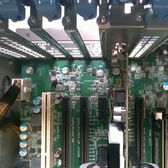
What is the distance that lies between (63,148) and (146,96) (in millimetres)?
112

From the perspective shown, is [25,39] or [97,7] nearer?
[97,7]

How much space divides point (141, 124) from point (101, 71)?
75mm

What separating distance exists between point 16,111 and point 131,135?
0.440 ft

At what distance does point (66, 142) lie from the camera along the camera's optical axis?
218 millimetres

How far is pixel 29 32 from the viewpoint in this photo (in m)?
0.125

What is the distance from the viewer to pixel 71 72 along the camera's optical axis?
221mm

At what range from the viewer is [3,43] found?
5.86 inches

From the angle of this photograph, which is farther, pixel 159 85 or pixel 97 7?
pixel 159 85

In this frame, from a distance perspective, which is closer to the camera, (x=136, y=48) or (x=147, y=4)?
(x=147, y=4)

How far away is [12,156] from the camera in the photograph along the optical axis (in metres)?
0.221

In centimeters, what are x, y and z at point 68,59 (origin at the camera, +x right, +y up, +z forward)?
(-1.7, 2.8, 22.2)

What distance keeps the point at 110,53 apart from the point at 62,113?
3.52 inches

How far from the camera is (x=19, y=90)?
18.4 cm

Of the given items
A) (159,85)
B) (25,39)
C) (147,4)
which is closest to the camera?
(147,4)

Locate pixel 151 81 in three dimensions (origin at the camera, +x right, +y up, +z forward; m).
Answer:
(0.077, 0.003, 0.209)

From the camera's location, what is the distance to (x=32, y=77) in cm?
22.6

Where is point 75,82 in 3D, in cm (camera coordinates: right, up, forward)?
(-0.9, 0.2, 22.0)

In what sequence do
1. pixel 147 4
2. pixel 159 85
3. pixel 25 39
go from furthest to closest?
pixel 159 85 → pixel 25 39 → pixel 147 4

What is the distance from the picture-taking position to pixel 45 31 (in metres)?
0.121

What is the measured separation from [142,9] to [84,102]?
0.440 ft

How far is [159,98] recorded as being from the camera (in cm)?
20.8
